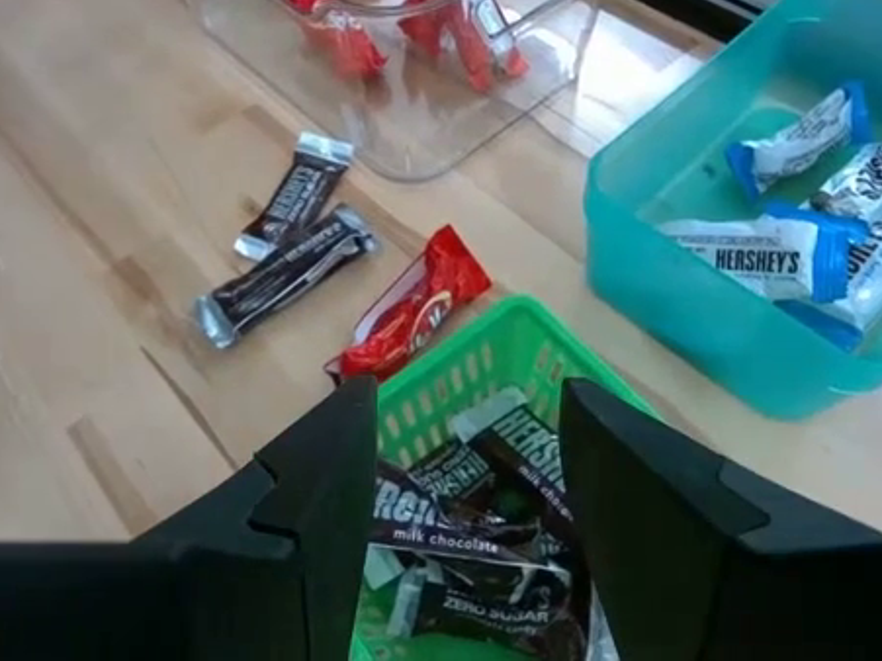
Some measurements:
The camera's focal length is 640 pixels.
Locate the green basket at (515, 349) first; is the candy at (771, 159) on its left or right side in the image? right
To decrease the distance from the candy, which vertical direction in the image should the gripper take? up
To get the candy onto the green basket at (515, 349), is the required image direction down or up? down
